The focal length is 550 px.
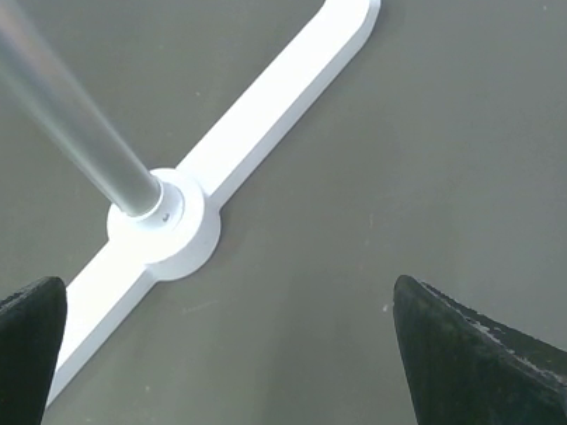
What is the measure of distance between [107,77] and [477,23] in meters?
0.241

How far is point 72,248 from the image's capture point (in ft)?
1.048

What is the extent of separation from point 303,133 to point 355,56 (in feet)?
0.202

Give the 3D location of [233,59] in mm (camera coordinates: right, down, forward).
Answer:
(-33, -100, 358)

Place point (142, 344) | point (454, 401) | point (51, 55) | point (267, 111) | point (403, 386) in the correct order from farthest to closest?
point (267, 111)
point (142, 344)
point (403, 386)
point (51, 55)
point (454, 401)

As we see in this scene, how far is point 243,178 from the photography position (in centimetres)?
31.4

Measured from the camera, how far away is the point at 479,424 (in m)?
0.100

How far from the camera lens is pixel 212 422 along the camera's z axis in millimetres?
264

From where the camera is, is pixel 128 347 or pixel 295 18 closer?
pixel 128 347

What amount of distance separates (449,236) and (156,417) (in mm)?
172

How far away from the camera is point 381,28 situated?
347mm

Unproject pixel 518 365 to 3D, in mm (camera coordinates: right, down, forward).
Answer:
(37, 24, 90)

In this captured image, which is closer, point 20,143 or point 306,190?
point 306,190

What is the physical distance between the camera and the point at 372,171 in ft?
1.002

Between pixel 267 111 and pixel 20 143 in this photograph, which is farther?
pixel 20 143

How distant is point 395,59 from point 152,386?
0.232m

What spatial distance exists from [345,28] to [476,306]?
0.172 meters

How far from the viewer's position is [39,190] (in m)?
0.342

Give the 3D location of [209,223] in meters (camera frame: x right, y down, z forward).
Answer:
(-0.039, 0.006, 0.291)

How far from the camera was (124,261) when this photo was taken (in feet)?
0.939

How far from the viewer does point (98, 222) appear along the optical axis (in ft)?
1.062

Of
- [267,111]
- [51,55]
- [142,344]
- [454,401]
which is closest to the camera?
[454,401]
